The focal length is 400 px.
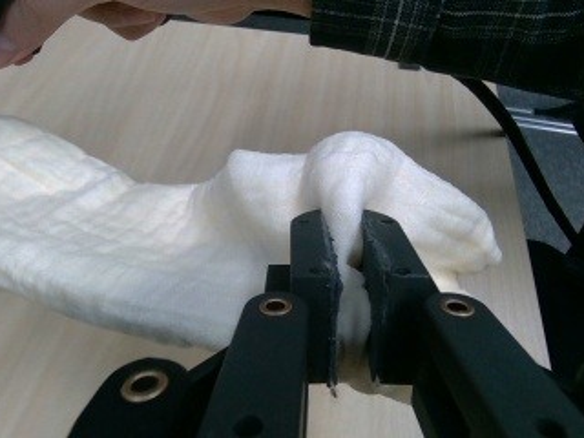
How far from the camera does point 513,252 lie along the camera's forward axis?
0.274m

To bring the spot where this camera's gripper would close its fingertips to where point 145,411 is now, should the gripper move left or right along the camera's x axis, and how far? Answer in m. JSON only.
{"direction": "left", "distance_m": 0.033}

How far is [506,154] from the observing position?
328 mm

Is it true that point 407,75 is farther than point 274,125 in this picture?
Yes

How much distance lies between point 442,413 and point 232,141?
0.294 m

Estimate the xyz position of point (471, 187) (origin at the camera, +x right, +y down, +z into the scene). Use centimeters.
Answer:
(14.2, -2.5, 30.7)

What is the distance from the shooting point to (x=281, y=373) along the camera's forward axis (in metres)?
0.056

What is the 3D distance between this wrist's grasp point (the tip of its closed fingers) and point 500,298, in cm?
19.4

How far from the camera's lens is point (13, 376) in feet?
0.749

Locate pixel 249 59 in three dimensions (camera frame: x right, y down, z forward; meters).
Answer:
(-0.042, -0.159, 0.396)

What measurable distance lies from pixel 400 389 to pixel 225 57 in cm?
38.1

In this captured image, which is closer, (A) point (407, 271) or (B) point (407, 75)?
(A) point (407, 271)

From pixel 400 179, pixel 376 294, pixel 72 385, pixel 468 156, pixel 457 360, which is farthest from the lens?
pixel 468 156

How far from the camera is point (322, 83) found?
1.237 ft

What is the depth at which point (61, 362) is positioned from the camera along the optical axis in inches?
9.17

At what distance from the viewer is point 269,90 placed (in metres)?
0.371

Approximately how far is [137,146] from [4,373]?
0.181m

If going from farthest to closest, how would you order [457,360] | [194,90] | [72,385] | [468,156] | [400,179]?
[194,90] → [468,156] → [72,385] → [400,179] → [457,360]

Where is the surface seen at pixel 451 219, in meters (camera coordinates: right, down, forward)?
(0.043, 0.000, 0.105)

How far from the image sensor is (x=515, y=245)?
0.912 feet

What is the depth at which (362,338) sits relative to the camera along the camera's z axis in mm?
88

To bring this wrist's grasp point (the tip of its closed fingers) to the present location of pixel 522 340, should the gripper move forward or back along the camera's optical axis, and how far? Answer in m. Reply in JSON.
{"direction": "forward", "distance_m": 0.127}

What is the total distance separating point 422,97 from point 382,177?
0.957 ft

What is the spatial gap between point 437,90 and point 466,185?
117 millimetres

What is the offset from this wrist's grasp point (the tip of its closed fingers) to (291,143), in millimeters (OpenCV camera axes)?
(-14, -71, 219)

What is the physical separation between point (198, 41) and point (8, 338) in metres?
0.317

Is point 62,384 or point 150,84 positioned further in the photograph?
point 150,84
